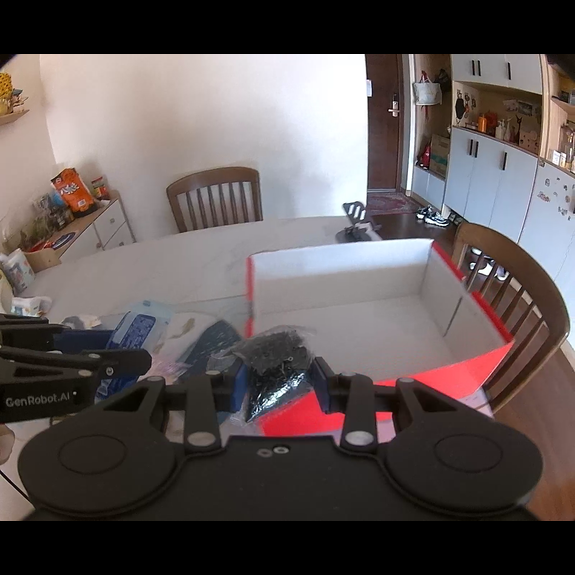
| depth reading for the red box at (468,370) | 21.5 centimetres |
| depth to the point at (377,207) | 250.3 centimetres |
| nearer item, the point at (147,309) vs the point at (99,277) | The point at (147,309) |
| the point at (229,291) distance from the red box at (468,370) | 39.4 centimetres |
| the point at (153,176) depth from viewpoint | 111.5 centimetres |
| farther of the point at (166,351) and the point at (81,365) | The point at (166,351) |
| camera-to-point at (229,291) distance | 47.9 centimetres |
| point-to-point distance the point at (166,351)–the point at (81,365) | 28.9 centimetres |
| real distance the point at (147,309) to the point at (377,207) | 273.1 centimetres |
